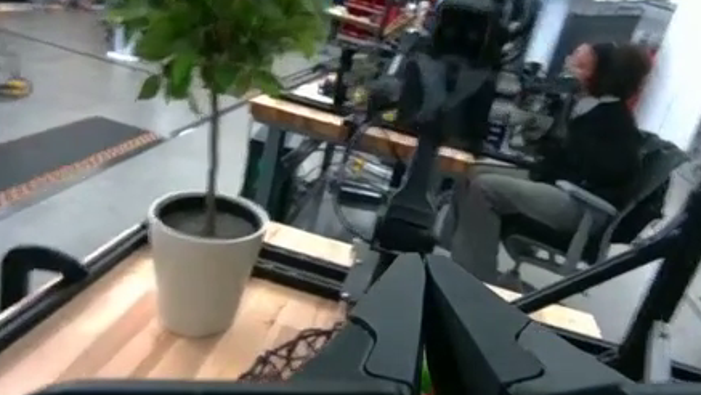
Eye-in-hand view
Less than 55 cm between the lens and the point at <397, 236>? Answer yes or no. no
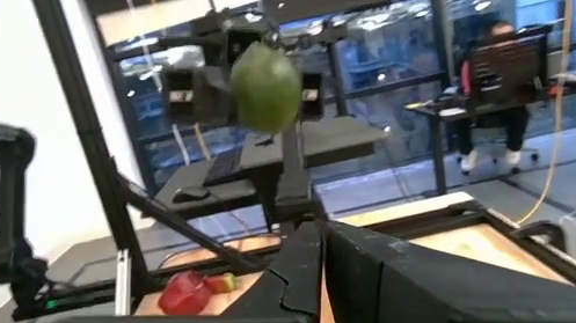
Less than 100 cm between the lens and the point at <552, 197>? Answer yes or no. no
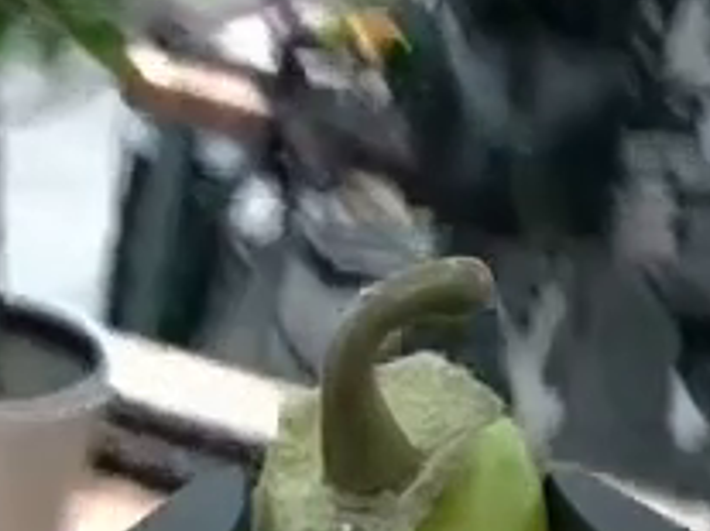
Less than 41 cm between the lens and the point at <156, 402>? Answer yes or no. no
